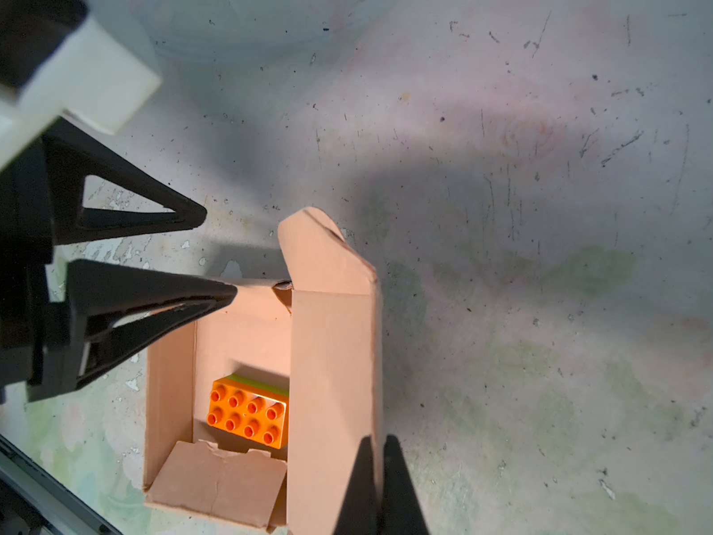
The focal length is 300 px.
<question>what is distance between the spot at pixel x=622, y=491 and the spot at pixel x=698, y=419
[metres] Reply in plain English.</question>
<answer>The actual distance between the spot at pixel x=622, y=491 and the spot at pixel x=698, y=419 is close to 0.058 m.</answer>
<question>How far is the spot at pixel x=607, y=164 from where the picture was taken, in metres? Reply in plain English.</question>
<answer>The distance from the camera to the spot at pixel x=607, y=164 is 0.181 m.</answer>
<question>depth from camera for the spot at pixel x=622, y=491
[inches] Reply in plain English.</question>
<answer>Looking through the camera, the spot at pixel x=622, y=491 is about 6.5 in away.</answer>
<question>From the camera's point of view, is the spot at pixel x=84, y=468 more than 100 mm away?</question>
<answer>Yes</answer>
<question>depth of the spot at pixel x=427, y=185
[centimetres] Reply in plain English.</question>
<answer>From the lens, the spot at pixel x=427, y=185 is about 21.5 cm away.</answer>
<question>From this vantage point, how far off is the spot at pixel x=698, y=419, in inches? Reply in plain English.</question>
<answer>The distance from the camera to the spot at pixel x=698, y=419 is 6.1 in.</answer>
